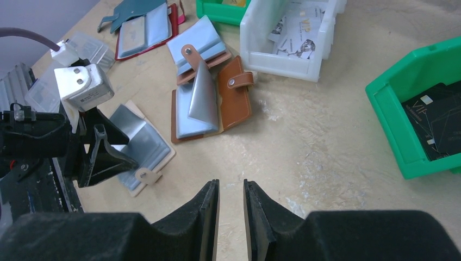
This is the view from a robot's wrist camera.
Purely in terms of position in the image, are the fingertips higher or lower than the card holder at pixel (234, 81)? lower
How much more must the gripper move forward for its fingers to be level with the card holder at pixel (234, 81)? approx. 21.7 centimetres
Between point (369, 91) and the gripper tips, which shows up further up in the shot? point (369, 91)
